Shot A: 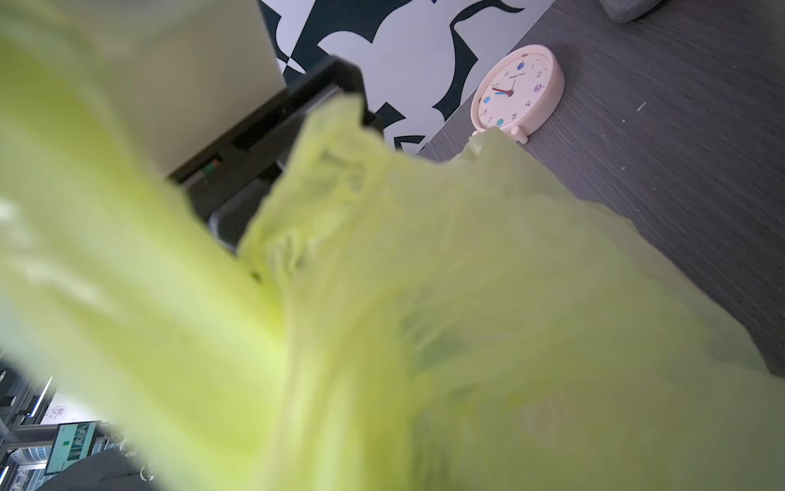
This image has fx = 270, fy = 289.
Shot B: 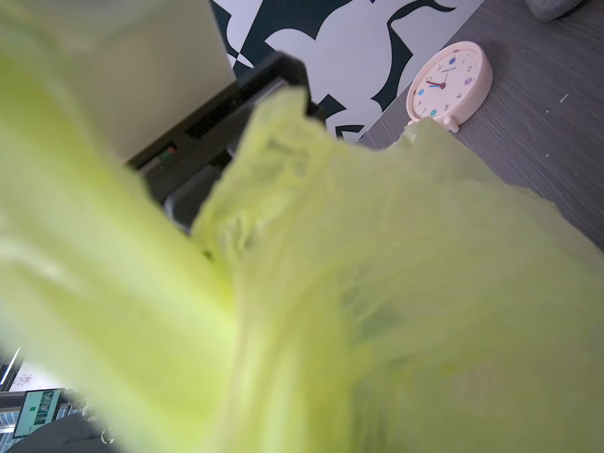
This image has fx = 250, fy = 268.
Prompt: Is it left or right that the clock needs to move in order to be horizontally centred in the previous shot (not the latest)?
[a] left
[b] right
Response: a

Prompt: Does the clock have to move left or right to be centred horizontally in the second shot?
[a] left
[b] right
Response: a

